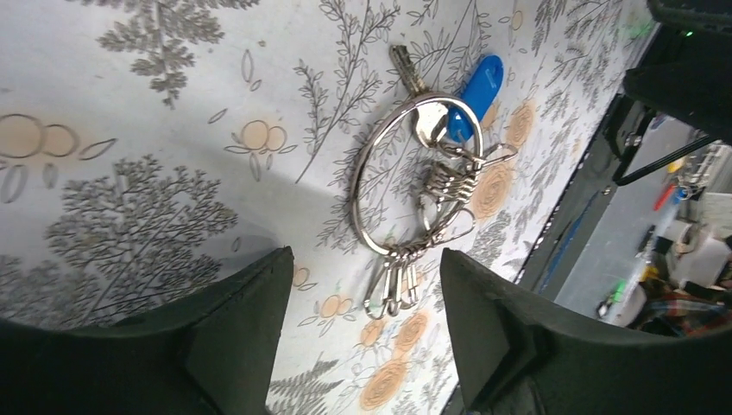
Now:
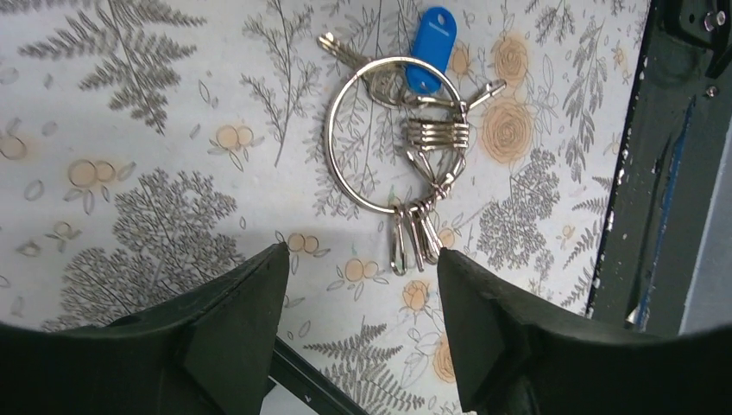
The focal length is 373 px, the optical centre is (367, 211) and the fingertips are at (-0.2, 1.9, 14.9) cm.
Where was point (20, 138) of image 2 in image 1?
out of view
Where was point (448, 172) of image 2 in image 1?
[444, 222]
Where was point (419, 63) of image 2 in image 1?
[466, 111]
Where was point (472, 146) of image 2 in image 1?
[468, 200]
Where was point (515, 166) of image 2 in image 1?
[485, 223]
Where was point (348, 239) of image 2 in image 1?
[336, 275]
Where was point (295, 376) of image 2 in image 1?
out of view
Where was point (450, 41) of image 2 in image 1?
[493, 93]
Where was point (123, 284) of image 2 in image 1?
[37, 312]
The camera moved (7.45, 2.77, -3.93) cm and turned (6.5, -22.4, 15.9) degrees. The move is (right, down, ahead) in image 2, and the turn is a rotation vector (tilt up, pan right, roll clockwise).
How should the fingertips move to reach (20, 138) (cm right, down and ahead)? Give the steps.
Same point in image 1: out of view, so can't triangulate
Depth ≈ 14.5 cm
Right of the camera ≈ -13.7 cm
Down from the camera ≈ -2.9 cm
From the fingertips = (right, down, depth) - fingertips = (-13.7, -2.9, 14.5) - (-0.2, 1.9, 14.9) = (-13.5, -4.8, -0.4) cm
Between the fingers? no
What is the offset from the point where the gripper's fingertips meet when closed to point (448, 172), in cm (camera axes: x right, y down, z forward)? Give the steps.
Same point in image 1: (444, 222)
Lens distortion: small
Without the rotation = (444, 222) rotated by (-6.5, 22.4, -15.9) degrees = (625, 222)
Disparity in x = 625 - 448 = 177 px
Pixels from centre = 625 - 367 = 258 px
Depth = (focal length * move right - pixels from centre * move ahead) / disparity = (373 * 7.45 - 258 * (-3.93)) / 177 = (2778.85 - (-1013.94)) / 177 = 3792.79 / 177 = 21.4 cm
Right of the camera = (x - centre x) * depth / focal length = (448 - 367) * 21.4 / 373 = 4.6 cm
Down from the camera = (y - centre y) * depth / focal length = (172 - 211) * 21.4 / 373 = -2.2 cm
From the fingertips = (right, down, depth) - fingertips = (4.6, -2.2, 21.4) - (-0.2, 1.9, 14.9) = (4.8, -4.1, 6.5) cm
Between the fingers? no
